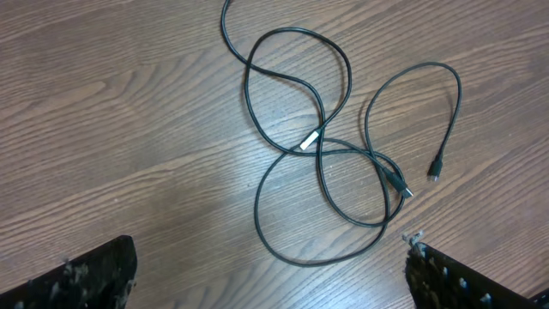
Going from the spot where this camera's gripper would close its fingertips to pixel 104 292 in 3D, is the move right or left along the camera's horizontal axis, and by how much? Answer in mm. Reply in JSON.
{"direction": "left", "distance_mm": 49}

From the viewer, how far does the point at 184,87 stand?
355 mm

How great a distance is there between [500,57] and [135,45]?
0.53m

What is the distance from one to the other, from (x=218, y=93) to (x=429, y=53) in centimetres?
31.2

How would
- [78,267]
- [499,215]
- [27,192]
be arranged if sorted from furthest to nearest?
[499,215] > [27,192] > [78,267]

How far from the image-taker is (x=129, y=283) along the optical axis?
0.09 metres

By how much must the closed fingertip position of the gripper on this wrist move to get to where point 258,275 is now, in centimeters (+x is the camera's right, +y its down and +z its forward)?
(-2.0, 11.8, 25.4)

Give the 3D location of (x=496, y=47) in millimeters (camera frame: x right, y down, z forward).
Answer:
(340, -165, 424)

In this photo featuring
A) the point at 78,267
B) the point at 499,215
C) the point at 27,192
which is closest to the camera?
the point at 78,267

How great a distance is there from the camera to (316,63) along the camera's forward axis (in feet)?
1.25

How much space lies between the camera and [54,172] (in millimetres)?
327

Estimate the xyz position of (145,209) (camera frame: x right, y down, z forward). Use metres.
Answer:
(-0.158, 0.067, 0.337)

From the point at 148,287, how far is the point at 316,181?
24.2 cm

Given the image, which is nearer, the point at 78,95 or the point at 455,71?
the point at 78,95

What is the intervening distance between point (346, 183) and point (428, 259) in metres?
0.29

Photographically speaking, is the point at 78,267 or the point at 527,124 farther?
the point at 527,124

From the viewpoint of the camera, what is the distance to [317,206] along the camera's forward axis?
36.6 centimetres

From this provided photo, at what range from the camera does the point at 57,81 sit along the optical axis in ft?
1.10

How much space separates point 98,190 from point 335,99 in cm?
32.2

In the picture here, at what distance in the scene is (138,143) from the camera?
34.2cm

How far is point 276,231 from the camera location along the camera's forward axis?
35.6 cm

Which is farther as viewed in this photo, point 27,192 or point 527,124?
point 527,124

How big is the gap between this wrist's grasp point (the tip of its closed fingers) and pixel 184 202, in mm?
274

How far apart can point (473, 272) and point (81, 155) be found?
0.39m

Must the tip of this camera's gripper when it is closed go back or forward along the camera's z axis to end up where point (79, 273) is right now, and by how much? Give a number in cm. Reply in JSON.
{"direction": "back", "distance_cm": 2.7}

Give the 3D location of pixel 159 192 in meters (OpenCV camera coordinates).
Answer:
(-0.141, 0.046, 0.341)

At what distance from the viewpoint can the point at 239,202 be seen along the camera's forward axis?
0.35 metres
